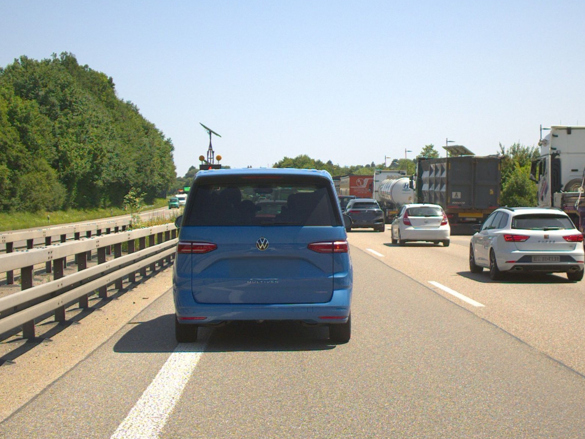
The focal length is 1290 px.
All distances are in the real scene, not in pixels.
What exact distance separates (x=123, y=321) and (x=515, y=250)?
1000cm

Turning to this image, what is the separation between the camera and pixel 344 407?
31.1 ft

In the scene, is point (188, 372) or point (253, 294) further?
point (253, 294)

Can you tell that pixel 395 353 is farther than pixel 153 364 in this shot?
Yes

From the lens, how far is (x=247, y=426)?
8.66m

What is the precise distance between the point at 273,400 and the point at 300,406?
0.24 m

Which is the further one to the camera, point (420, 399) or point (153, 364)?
point (153, 364)

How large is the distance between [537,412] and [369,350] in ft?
13.2

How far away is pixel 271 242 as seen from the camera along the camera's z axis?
12.8m

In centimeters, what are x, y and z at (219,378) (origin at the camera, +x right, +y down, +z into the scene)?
(-62, 136, 1111)

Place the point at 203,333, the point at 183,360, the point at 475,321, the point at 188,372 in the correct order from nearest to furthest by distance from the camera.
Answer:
the point at 188,372
the point at 183,360
the point at 203,333
the point at 475,321

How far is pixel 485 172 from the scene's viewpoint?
59258 mm

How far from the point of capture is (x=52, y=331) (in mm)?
15244

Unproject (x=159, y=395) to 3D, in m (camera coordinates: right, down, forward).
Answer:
(-1.04, 1.37, 10.11)

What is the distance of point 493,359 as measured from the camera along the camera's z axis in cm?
1243

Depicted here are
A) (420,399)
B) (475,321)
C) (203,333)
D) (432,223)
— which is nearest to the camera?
(420,399)

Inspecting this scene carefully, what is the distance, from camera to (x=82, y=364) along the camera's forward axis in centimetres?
1209

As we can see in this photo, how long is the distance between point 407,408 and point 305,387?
4.70 ft

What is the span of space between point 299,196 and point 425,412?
3965 millimetres

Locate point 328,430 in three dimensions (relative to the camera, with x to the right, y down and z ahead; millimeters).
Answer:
(246, 1406, 8654)

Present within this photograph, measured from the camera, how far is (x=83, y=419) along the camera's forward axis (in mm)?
8989

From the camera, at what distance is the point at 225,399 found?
995 cm

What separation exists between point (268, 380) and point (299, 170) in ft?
9.38
